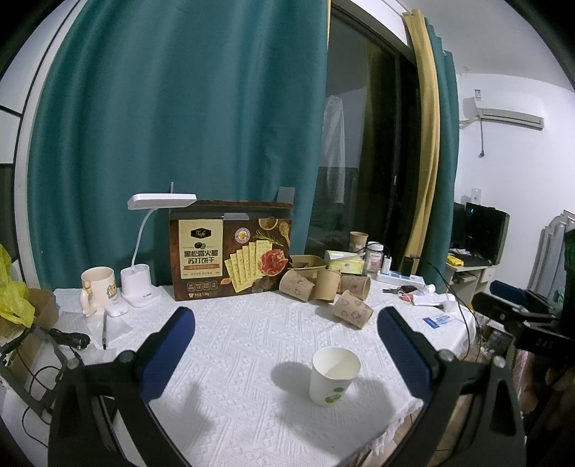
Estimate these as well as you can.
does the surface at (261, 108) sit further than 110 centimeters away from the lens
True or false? False.
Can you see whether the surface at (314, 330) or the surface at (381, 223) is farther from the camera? Probably the surface at (381, 223).
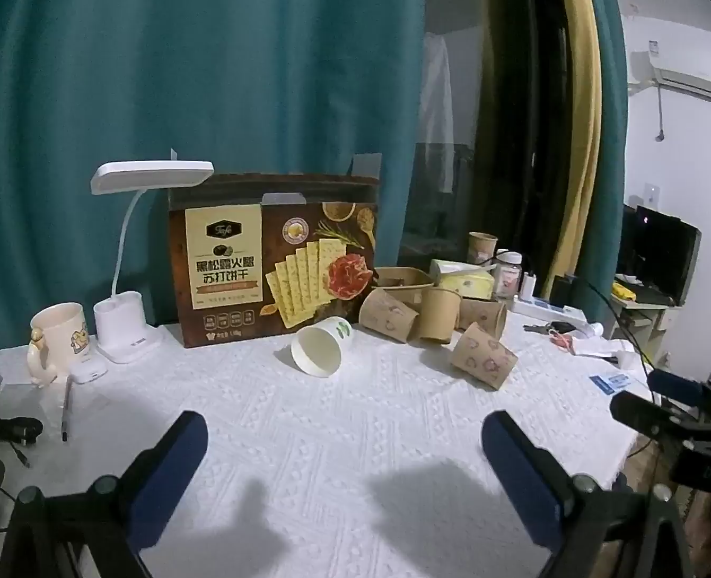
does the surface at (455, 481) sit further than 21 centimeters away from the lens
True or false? True.
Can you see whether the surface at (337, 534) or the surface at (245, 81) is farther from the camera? Probably the surface at (245, 81).
